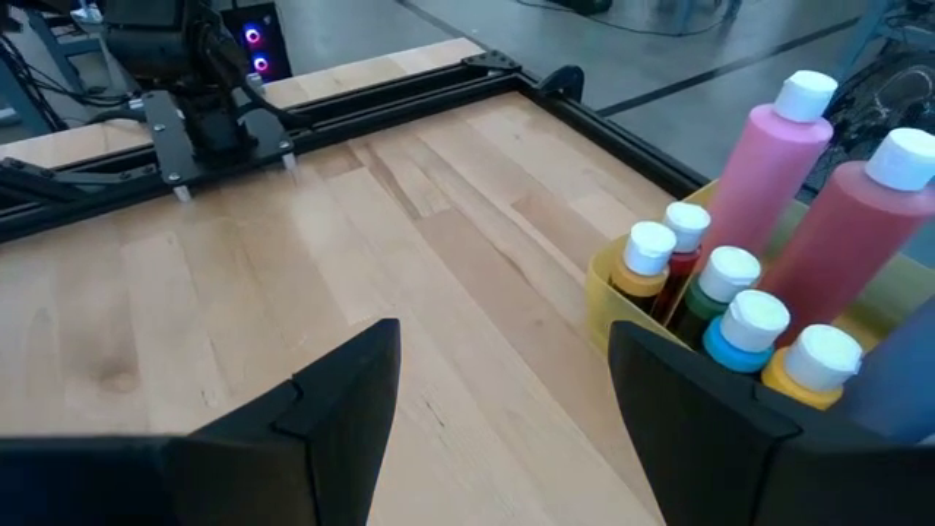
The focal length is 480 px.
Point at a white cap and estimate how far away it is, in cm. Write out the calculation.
Pixel: (900, 165)
Edges: (899, 129), (899, 190)
Size in the image = 190 - 129 = 61 px
Real size ≈ 3.2 cm
Depth = focal length × real size / size in the image = 480 × 3.2 / 61 = 25.2 cm
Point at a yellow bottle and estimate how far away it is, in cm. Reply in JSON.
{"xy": [810, 367], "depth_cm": 23.1}
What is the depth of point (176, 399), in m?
0.317
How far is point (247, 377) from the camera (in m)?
0.329
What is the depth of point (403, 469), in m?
0.286
